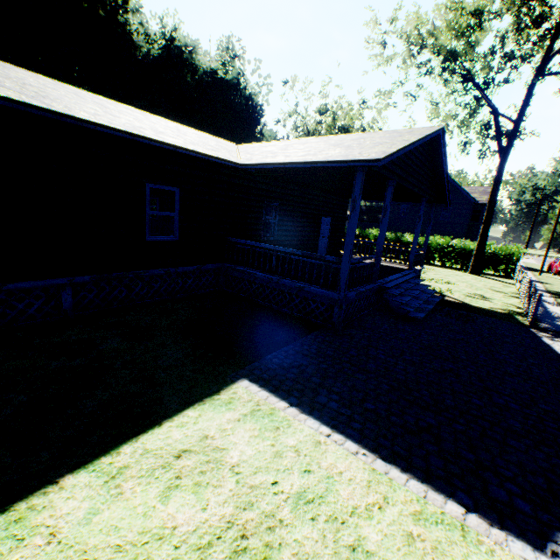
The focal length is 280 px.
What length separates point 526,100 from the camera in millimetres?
17969

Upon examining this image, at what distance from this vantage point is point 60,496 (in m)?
2.91

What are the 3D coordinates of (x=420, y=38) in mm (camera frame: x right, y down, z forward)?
(9655, -16633, 19250)

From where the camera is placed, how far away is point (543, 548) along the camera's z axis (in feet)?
9.46

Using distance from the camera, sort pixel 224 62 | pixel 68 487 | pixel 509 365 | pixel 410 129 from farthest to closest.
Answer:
pixel 224 62, pixel 410 129, pixel 509 365, pixel 68 487

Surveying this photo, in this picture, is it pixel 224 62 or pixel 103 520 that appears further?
pixel 224 62

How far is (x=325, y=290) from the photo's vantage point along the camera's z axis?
26.4 ft

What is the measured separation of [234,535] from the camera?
2.73m

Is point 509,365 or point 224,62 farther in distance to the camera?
point 224,62

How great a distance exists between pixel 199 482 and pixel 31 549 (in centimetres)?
147

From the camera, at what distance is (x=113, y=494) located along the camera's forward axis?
2980 millimetres

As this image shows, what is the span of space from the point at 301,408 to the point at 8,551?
3.49 m

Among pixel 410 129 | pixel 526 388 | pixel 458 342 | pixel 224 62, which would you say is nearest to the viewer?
pixel 526 388

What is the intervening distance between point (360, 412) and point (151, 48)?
44588 millimetres

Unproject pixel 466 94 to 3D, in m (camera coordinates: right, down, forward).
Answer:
(15.33, -15.19, 22.98)

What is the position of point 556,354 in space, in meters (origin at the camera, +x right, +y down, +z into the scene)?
(7.76, 2.10, 7.87)

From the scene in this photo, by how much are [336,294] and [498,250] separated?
22.0m

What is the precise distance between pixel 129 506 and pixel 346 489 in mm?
2377

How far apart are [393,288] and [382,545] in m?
8.87

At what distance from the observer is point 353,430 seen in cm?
423

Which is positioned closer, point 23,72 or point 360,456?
point 360,456

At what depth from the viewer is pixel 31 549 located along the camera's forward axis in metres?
2.46

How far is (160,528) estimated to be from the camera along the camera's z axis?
271 centimetres
